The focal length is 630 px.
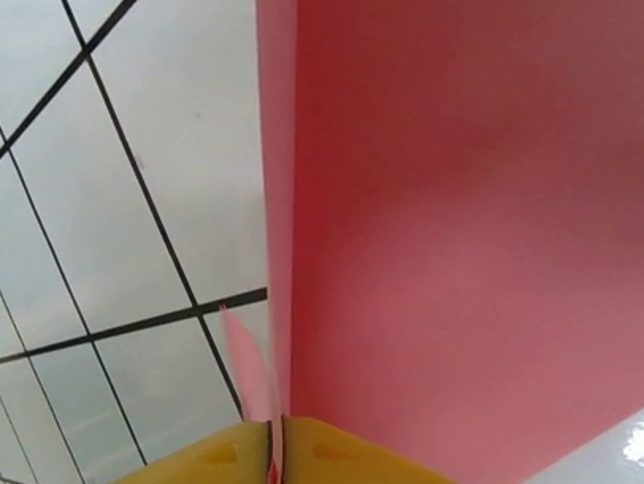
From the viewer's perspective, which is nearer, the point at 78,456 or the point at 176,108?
the point at 176,108

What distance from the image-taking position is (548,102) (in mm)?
119

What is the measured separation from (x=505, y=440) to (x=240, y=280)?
92 mm

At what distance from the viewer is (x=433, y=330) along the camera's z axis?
14.6 centimetres

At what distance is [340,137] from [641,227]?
2.54 inches

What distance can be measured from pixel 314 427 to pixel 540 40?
0.080 meters

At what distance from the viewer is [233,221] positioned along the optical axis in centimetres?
19.1

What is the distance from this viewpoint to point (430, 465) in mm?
157

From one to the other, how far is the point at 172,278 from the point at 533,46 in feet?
0.496

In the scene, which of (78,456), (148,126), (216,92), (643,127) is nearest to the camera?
(643,127)

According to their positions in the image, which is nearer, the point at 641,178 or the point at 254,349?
the point at 641,178

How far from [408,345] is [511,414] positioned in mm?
26

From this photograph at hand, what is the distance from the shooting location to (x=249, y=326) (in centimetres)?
20.4

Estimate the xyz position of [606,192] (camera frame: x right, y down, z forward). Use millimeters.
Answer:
(51, -9, 117)

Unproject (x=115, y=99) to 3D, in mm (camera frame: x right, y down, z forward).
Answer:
(-72, -50, 211)

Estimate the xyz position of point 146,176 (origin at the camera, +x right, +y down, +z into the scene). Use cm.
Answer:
(-6.1, -2.3, 21.4)

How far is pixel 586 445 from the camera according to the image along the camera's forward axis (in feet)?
0.454

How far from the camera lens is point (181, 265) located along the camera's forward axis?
0.219 m

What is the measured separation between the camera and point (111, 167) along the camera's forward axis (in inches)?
8.97

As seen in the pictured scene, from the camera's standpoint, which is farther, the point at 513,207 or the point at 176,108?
the point at 176,108

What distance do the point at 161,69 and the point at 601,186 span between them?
0.428 ft

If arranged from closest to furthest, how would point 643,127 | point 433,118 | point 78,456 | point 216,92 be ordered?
1. point 643,127
2. point 433,118
3. point 216,92
4. point 78,456

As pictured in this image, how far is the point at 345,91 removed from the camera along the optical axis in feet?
0.470
